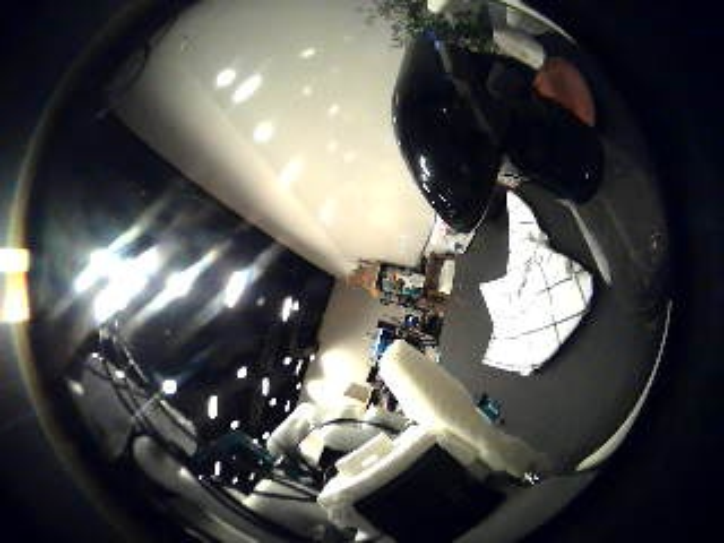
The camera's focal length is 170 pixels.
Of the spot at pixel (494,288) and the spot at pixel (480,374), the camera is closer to the spot at pixel (480,374).
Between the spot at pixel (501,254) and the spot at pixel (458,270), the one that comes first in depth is the spot at pixel (501,254).
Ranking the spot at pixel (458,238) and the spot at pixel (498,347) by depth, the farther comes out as the spot at pixel (458,238).
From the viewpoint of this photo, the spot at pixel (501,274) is 41.8 cm away.
